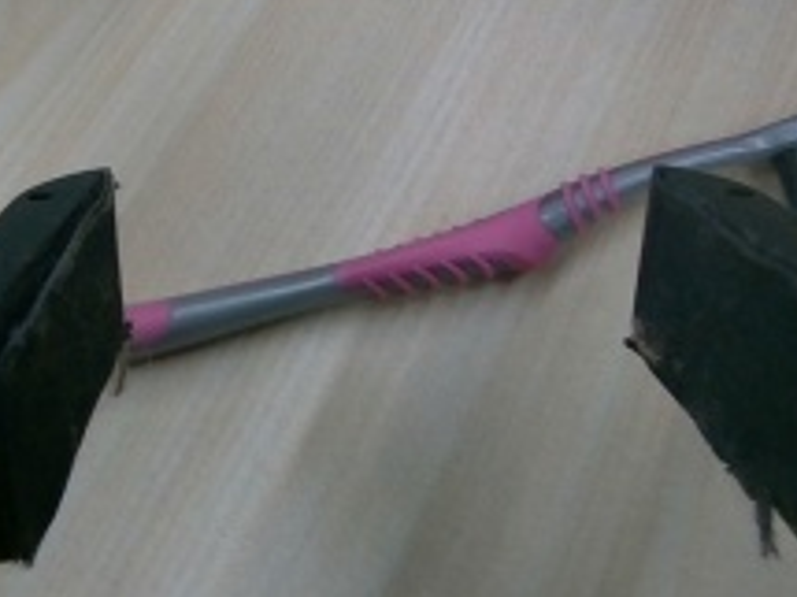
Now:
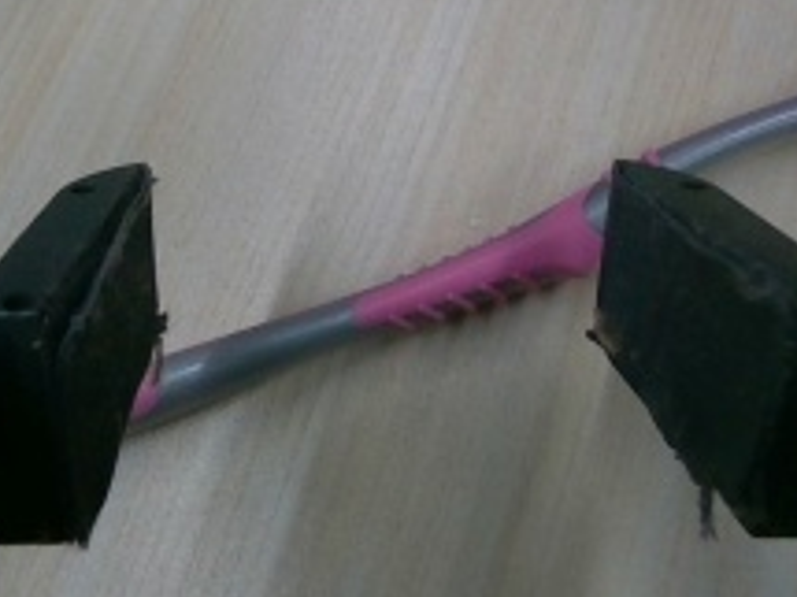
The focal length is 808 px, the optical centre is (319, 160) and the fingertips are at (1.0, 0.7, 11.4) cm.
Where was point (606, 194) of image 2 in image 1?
[563, 201]
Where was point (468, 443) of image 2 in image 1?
[421, 399]
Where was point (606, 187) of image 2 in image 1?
[562, 195]
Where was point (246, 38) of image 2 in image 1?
[286, 55]
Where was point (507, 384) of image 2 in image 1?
[459, 354]
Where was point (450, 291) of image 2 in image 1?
[416, 263]
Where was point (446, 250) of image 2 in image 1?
[421, 234]
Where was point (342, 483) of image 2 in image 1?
[311, 421]
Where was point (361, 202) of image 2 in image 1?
[360, 194]
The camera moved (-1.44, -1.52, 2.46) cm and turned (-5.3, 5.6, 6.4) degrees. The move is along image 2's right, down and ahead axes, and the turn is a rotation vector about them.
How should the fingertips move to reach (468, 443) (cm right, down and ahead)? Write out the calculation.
In image 1: (421, 399)
Lens distortion: small
With the camera's turn undone = (421, 399) rotated by (5.3, -5.6, -6.4) degrees = (361, 310)
Parallax in y = 310 - 443 = -133 px
Pixels from centre = 310 - 160 = 150 px
Depth = (focal length * move down - pixels from centre * move ahead) / parallax = (808 * (-1.52) - 150 * 2.46) / (-133) = (-1228.16 - 369) / (-133) = -1597.16 / (-133) = 12.0 cm
Right of the camera = (x - centre x) * depth / focal length = (468 - 319) * 12.0 / 808 = 2.2 cm
Down from the camera = (y - centre y) * depth / focal length = (443 - 160) * 12.0 / 808 = 4.2 cm
From the fingertips = (right, down, depth) - fingertips = (2.2, 4.2, 12.0) - (1.0, 0.7, 11.4) = (1.2, 3.5, 0.6) cm
If I closed now, would that point be between the fingertips? no
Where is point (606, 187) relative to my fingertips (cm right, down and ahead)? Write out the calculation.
In image 1: (562, 195)
Lens distortion: small
With the camera's turn undone = (562, 195) rotated by (5.3, -5.6, -6.4) degrees = (477, 98)
Parallax in x = 477 - 606 = -129 px
Pixels from centre = 477 - 319 = 158 px
Depth = (focal length * move right - pixels from centre * move ahead) / parallax = (808 * (-1.44) - 158 * 2.46) / (-129) = (-1163.52 - 388.68) / (-129) = -1552.2 / (-129) = 12.0 cm
Right of the camera = (x - centre x) * depth / focal length = (606 - 319) * 12.0 / 808 = 4.3 cm
Down from the camera = (y - centre y) * depth / focal length = (187 - 160) * 12.0 / 808 = 0.4 cm
From the fingertips = (right, down, depth) - fingertips = (4.3, 0.4, 12.0) - (1.0, 0.7, 11.4) = (3.3, -0.3, 0.6) cm
If I closed now, would that point be between the fingertips? maybe
